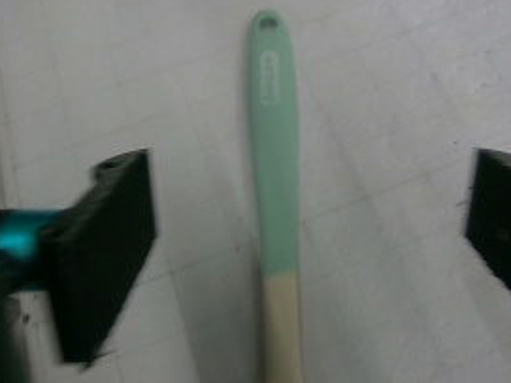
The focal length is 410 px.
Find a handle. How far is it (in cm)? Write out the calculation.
Position in the image: (274, 148)
Endpoints: (257, 197), (297, 195)
Span in pixels = sqrt((297 - 257)^2 + (197 - 195)^2) = 40 px
Actual span ≈ 1.4 cm
Distance = focal length * actual span / span in pixels = 410 * 1.4 / 40 = 14.3 cm
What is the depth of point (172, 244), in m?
0.141
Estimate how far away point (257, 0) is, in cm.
17.8
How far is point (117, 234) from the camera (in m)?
0.082
